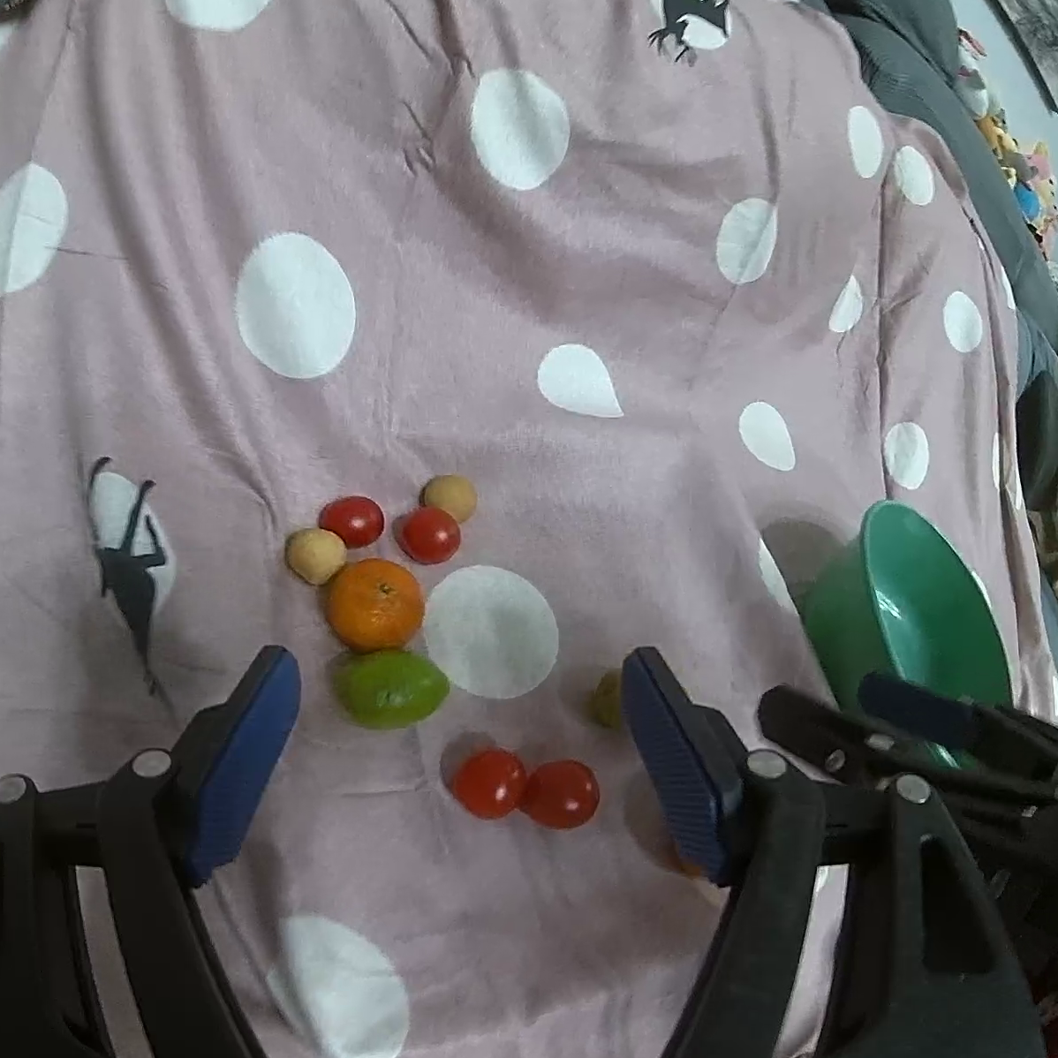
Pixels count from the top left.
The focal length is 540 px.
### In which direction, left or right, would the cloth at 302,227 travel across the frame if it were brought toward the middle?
Right.

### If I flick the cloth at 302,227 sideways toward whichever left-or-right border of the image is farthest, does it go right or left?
Right.

